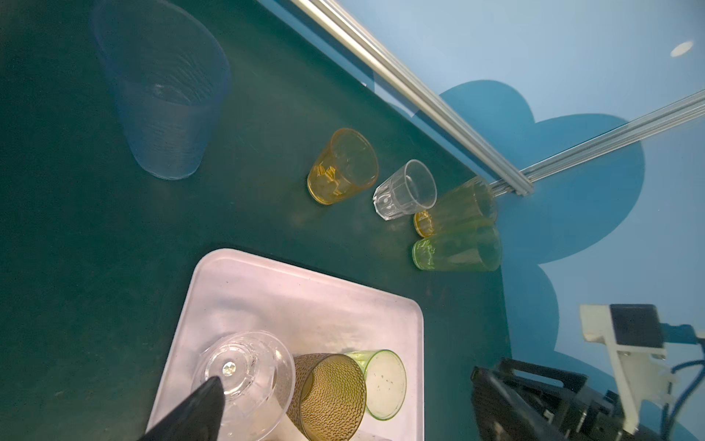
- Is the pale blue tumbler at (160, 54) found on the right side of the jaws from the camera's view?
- no
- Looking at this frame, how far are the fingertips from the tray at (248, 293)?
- I estimate 23.8 centimetres.
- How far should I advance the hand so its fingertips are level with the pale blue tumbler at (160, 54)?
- 19.4 centimetres in the pointing direction.
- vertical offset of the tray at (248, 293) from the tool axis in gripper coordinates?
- It's 9.7 centimetres down in the gripper's frame.
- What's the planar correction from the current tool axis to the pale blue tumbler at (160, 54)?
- You'd move 15.5 centimetres left and 12.8 centimetres up.
